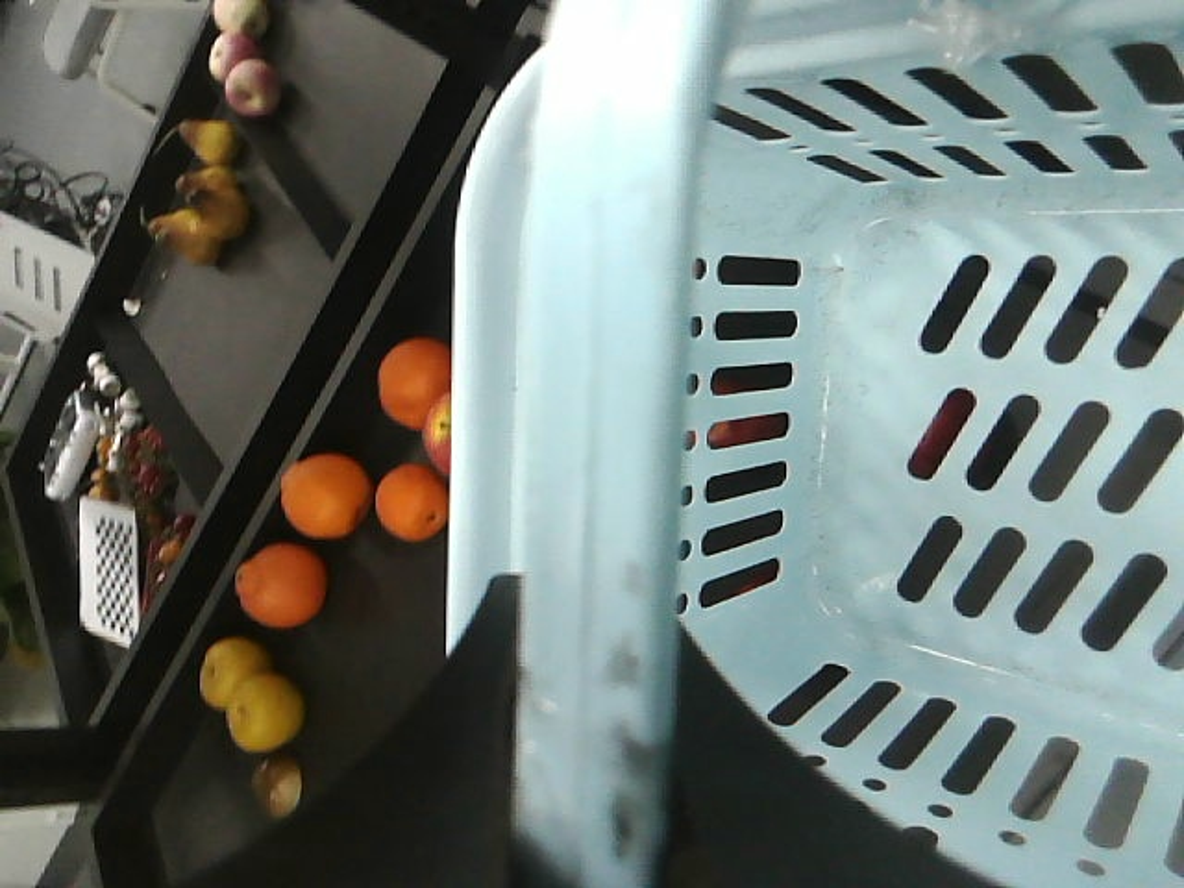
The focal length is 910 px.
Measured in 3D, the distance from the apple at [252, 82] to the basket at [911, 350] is 128.7 centimetres.
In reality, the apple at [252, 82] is 7.7 centimetres wide.
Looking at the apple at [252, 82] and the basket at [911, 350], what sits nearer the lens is the basket.
